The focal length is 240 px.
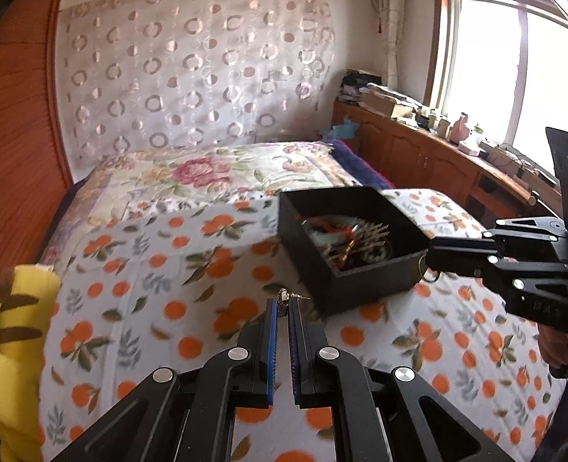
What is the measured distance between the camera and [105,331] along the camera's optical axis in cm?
16.2

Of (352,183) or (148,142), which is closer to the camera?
(352,183)

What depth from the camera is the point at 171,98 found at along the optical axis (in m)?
1.562

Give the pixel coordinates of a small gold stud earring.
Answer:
[285, 295]

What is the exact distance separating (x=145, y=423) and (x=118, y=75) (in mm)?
2138

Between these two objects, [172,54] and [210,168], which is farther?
[172,54]

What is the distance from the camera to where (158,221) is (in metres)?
0.296

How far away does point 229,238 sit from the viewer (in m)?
0.278

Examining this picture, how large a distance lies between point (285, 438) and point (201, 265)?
0.598 feet

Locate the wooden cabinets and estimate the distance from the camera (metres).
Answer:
(421, 155), 1.351 metres

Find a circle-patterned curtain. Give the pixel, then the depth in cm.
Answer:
(196, 68), 149.4 cm

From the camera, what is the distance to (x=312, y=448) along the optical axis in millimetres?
112

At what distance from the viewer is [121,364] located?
0.142 metres

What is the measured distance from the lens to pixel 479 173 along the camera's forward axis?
984 mm

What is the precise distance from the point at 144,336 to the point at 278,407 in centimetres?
12.5

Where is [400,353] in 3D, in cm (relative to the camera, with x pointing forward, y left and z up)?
(17.4, -10.2, -10.4)

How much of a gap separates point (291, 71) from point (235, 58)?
48.9 centimetres

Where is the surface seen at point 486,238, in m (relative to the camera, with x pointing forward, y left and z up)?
(0.132, -0.148, -0.002)

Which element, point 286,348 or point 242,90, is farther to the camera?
point 242,90

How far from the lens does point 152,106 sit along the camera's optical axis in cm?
153.6

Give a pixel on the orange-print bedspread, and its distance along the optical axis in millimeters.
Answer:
(157,293), 206 millimeters
